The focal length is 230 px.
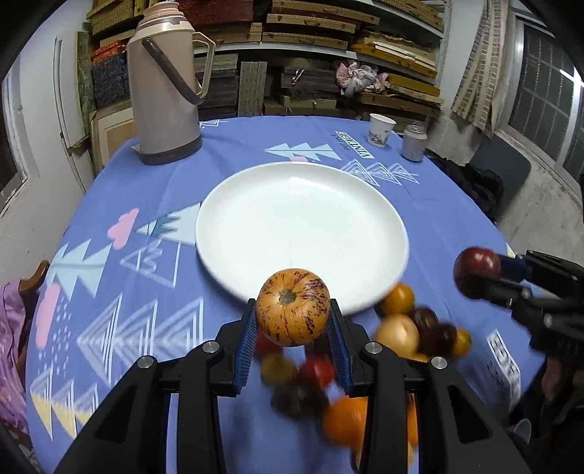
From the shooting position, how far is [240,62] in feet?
3.242

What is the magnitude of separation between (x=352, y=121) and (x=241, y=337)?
0.819 m

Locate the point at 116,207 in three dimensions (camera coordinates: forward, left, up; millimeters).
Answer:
(302, 312, 72)

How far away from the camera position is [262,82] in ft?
3.666

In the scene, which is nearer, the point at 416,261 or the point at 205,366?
the point at 205,366

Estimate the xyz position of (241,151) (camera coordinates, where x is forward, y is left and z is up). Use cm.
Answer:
(44.6, 11.2, 20.9)

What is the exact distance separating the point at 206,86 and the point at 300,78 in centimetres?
104.9

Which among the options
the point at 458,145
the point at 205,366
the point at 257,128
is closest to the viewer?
the point at 205,366

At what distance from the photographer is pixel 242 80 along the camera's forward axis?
1072mm

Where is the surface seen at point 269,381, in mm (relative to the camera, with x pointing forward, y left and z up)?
(158, 19, -108)

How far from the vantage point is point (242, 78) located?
106.4 cm

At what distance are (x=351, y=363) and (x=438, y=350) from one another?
0.484ft

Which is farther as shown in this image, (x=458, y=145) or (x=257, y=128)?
(x=458, y=145)

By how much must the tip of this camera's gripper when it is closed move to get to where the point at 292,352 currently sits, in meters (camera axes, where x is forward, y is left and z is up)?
(0.058, 0.000, -0.060)

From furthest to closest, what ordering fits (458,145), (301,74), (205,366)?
(458,145) → (301,74) → (205,366)

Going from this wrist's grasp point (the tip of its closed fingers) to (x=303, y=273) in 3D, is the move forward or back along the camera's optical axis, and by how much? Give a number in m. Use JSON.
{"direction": "back", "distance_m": 0.018}

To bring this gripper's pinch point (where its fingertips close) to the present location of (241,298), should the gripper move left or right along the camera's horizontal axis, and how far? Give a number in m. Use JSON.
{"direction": "left", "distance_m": 0.044}

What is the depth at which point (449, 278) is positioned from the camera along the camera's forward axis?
10.21 inches

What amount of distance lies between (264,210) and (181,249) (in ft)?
0.407

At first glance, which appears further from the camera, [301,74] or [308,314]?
[301,74]

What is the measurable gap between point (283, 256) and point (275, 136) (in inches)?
15.48

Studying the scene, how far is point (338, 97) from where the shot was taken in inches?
48.92

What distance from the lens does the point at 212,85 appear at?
3.417ft

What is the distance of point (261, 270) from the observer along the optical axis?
0.238m

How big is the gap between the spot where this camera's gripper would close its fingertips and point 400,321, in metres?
0.112

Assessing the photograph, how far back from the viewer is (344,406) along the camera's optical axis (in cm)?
12.7

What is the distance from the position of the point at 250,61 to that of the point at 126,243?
1.372 m
